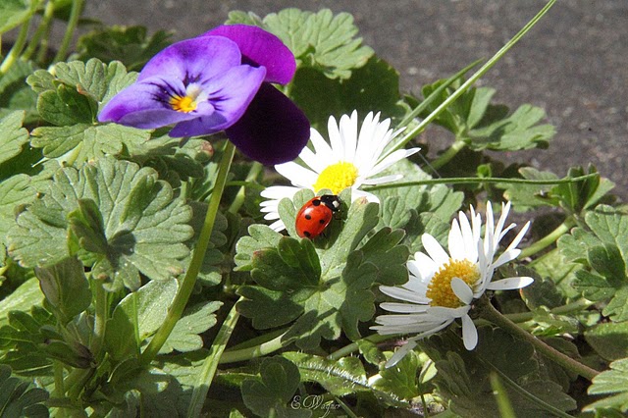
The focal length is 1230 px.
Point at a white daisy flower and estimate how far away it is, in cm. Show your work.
Pixel: (449, 281)
Endpoints: (387, 363), (528, 222)
Apparent span = √((528 − 387)² + (363 − 222)²) = 199 px
Physical span ≈ 3.0 cm
Depth = focal length × physical span ÷ apparent span = 1230 × 3.0 ÷ 199 = 18.5 cm
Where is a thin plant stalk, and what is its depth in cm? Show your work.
Pixel: (195, 259)
Endpoints: (148, 363), (235, 145)
Apparent span = √((235 − 148)² + (363 − 145)²) = 235 px
Physical span ≈ 3.3 cm
Depth = focal length × physical span ÷ apparent span = 1230 × 3.3 ÷ 235 = 17.3 cm
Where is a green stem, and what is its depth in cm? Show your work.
Pixel: (480, 181)
Endpoints: (364, 188), (598, 175)
Apparent span = √((598 − 364)² + (188 − 175)²) = 234 px
Physical span ≈ 3.6 cm
Depth = focal length × physical span ÷ apparent span = 1230 × 3.6 ÷ 234 = 18.9 cm
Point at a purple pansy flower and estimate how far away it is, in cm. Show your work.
Pixel: (220, 93)
Endpoints: (118, 93), (304, 115)
Apparent span = √((304 − 118)² + (115 − 93)²) = 187 px
Physical span ≈ 2.6 cm
Depth = focal length × physical span ÷ apparent span = 1230 × 2.6 ÷ 187 = 17.1 cm
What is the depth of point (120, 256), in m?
0.161
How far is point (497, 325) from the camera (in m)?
0.183
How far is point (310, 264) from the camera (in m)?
0.176
